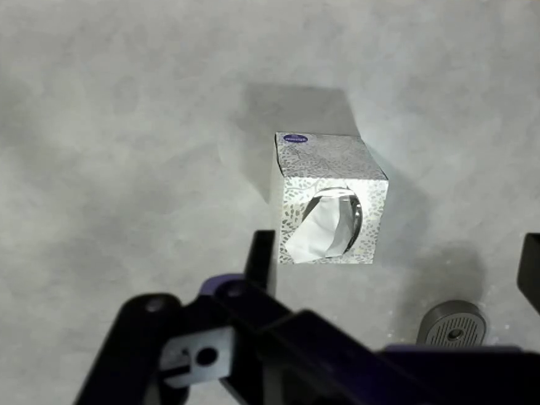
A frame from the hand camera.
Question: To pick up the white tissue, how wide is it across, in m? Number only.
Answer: 0.080

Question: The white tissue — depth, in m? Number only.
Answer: 0.466

